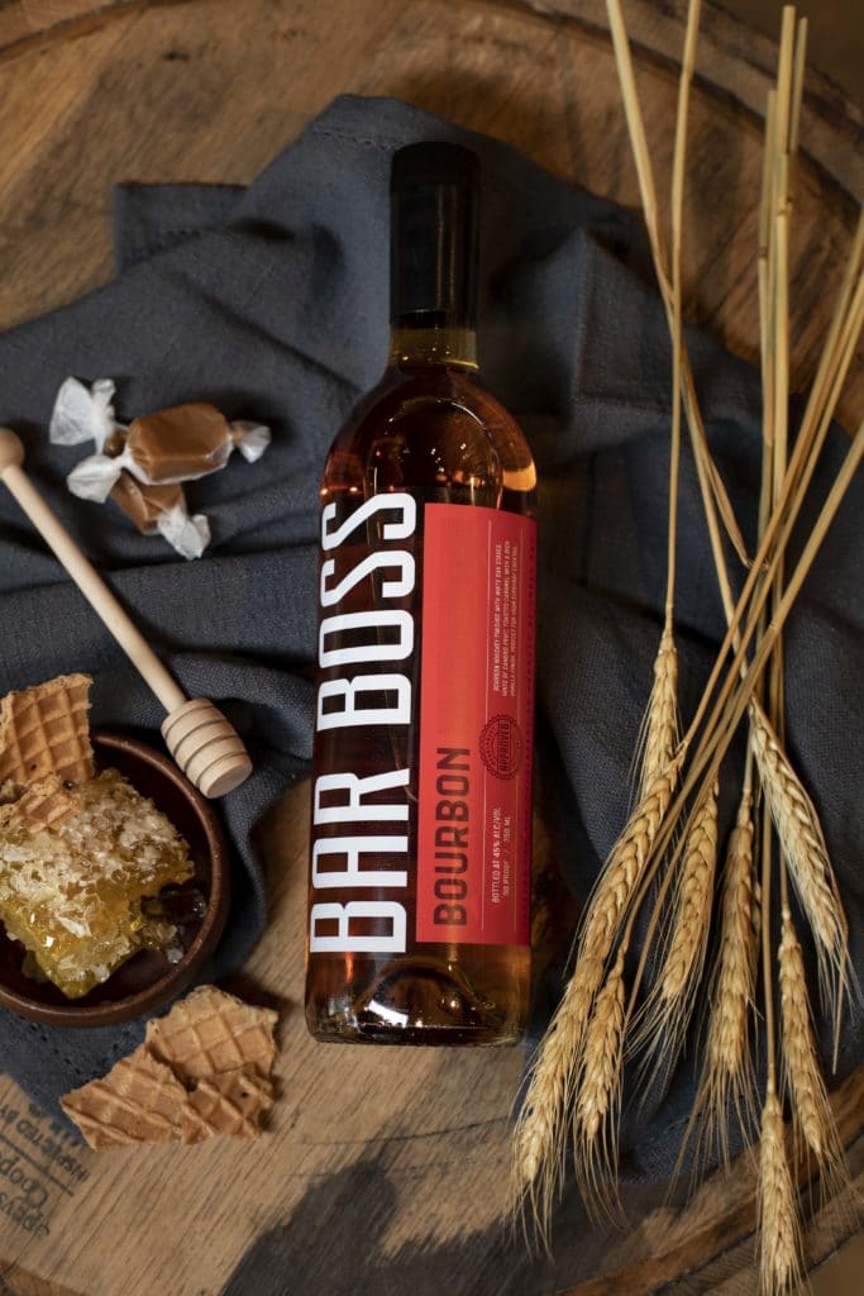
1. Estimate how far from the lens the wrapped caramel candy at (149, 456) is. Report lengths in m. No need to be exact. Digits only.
0.64
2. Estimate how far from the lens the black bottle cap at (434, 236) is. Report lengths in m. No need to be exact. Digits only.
0.59
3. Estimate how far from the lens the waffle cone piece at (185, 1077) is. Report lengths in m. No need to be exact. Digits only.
0.64
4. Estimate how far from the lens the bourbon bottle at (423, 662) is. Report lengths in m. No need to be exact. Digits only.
0.59
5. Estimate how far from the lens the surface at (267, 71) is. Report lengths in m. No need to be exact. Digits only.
0.67
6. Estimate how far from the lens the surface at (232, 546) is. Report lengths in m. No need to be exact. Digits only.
0.67
